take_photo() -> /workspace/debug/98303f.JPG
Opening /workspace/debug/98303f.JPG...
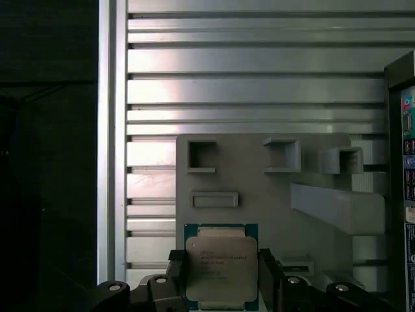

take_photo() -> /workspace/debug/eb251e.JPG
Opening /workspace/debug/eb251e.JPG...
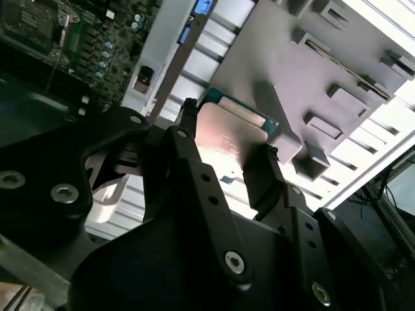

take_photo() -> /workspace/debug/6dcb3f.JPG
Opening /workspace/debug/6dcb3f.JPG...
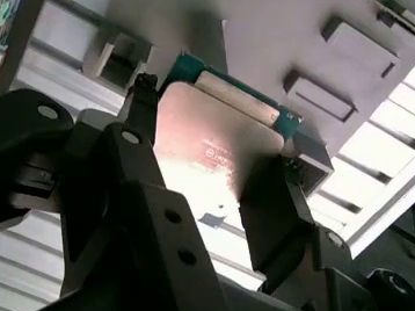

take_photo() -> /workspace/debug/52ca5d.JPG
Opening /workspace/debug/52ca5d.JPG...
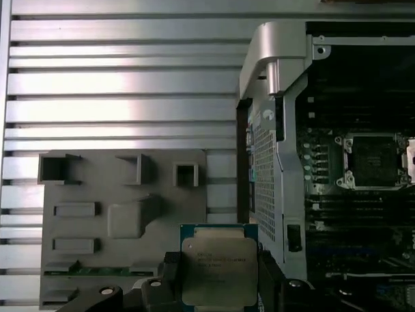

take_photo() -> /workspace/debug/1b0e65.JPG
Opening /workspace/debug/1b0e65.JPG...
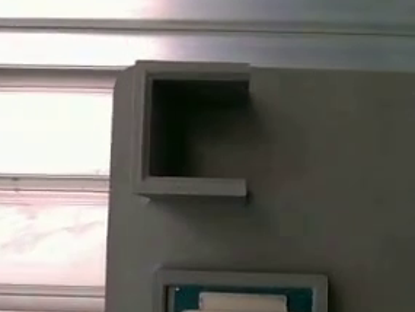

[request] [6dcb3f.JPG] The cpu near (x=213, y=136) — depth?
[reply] 14.8 centimetres.
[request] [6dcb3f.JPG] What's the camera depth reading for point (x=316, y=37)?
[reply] 34.6 centimetres.
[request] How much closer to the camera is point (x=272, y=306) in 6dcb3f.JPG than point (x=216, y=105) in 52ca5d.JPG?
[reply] 29.5 centimetres.
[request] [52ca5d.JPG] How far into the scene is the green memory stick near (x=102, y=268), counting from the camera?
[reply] 34.9 centimetres.
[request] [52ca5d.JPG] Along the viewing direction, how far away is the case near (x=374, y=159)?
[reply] 35.6 centimetres.
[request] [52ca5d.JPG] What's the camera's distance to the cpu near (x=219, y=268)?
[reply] 15.1 centimetres.
